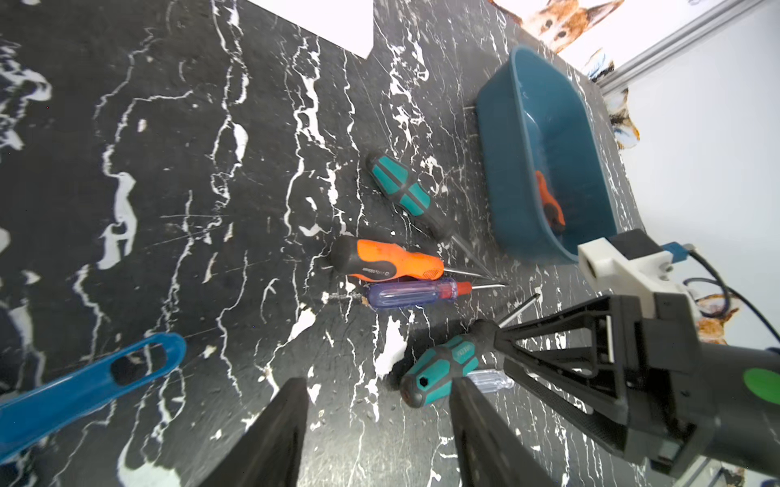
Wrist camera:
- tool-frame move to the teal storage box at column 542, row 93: right: 230 mm, then up: 85 mm, then forward: 370 mm
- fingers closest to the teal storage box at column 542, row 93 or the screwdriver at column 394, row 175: screwdriver
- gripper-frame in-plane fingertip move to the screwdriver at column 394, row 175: right: 10 mm, then up: 30 mm
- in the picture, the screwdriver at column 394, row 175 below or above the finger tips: above
